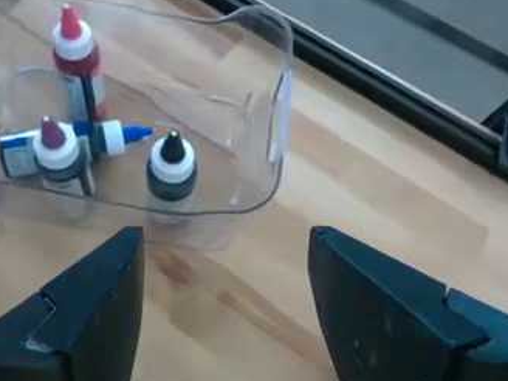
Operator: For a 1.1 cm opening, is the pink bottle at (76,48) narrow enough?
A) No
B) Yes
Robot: A
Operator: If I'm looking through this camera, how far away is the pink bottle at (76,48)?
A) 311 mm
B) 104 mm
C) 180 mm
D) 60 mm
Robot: A
